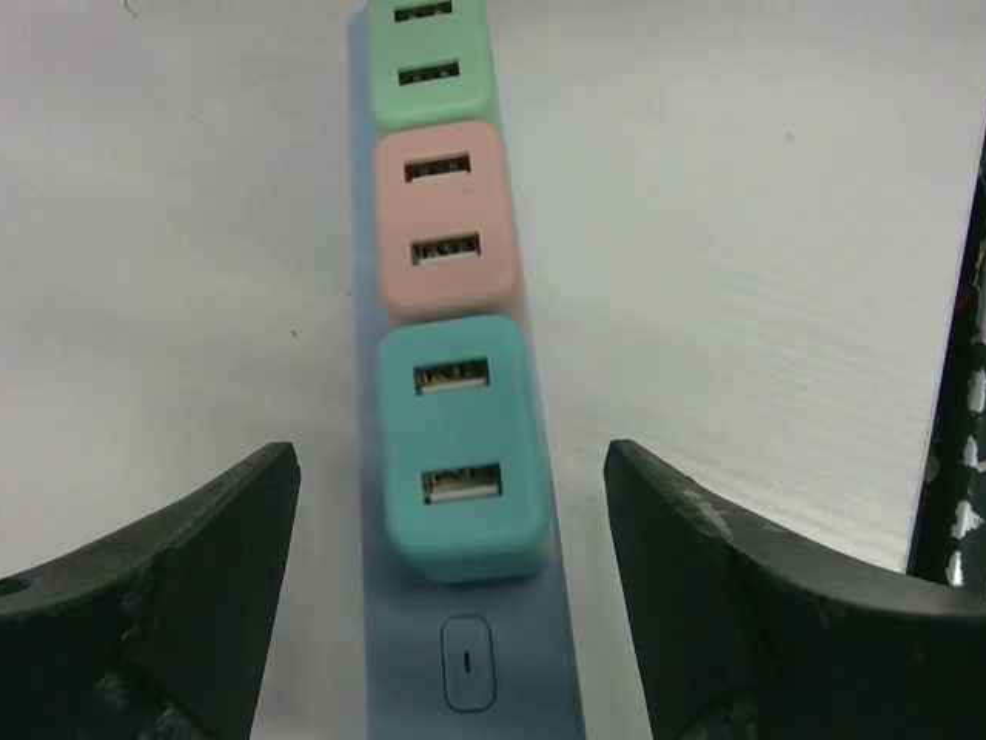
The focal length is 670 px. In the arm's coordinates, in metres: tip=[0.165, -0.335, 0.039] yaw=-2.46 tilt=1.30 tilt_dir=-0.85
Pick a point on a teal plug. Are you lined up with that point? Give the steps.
Teal plug: pixel (466, 494)
Going straight down, the gripper lands at: (451, 455)
Offset right in the picture ≈ 0.009 m
Offset up in the picture ≈ -0.019 m
Picture right, in the arm's axes = (cos(yaw), sin(yaw)) = (cos(-2.46), sin(-2.46)) = (-0.777, -0.630)
Picture up, in the arm's axes = (-sin(yaw), cos(yaw)) = (0.630, -0.777)
Move = offset right · picture right + offset up · picture up = 0.009 · (-0.777, -0.630) + (-0.019) · (0.630, -0.777) = (-0.019, 0.009) m
New position = tip + move = (0.165, -0.335) + (-0.019, 0.009) = (0.146, -0.326) m
Length of the move = √((-0.019)² + 0.009²) = 0.021 m
Lined up (within 0.02 m)? 0.021 ≥ 0.02, so no
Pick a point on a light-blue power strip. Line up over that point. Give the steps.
Light-blue power strip: pixel (470, 640)
Going straight down, the gripper lands at: (451, 455)
Offset right in the picture ≈ 0.003 m
Offset up in the picture ≈ -0.039 m
Picture right, in the arm's axes = (cos(yaw), sin(yaw)) = (cos(-2.46), sin(-2.46)) = (-0.777, -0.630)
Picture up, in the arm's axes = (-sin(yaw), cos(yaw)) = (0.630, -0.777)
Move = offset right · picture right + offset up · picture up = 0.003 · (-0.777, -0.630) + (-0.039) · (0.630, -0.777) = (-0.027, 0.028) m
New position = tip + move = (0.165, -0.335) + (-0.027, 0.028) = (0.138, -0.307) m
Length of the move = √((-0.027)² + 0.028²) = 0.039 m
Lined up to begin with (within 0.02 m)? 0.039 ≥ 0.02, so no
